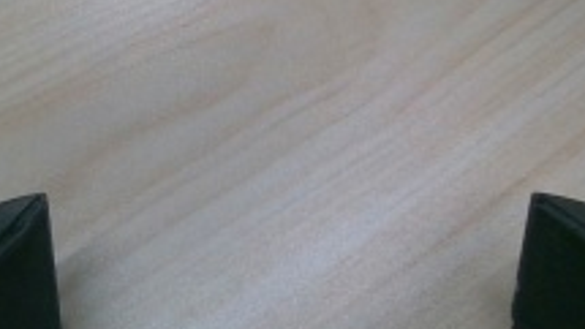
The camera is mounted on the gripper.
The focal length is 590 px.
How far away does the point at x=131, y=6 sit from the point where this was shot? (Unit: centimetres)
13.8
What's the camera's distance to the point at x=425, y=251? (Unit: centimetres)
11.2
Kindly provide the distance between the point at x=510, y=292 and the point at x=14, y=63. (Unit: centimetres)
11.1
